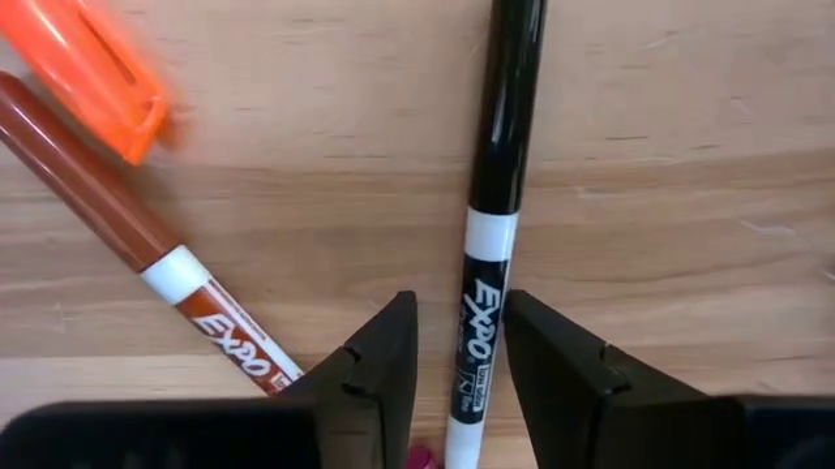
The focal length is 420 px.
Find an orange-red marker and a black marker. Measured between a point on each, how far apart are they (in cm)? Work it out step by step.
Orange-red marker: at (125, 241), depth ≈ 9.1 cm
Black marker: at (493, 196), depth ≈ 8.9 cm
Difference in the image plane ≈ 8.0 cm
Depth difference = 9.1 - 8.9 = 0.2 cm
Distance = √(difference in the image plane² + depth difference²) = √(8.0² + 0.2²) = 8.0 cm
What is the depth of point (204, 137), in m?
0.09
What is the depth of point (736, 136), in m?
0.09
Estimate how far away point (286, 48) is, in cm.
8.4
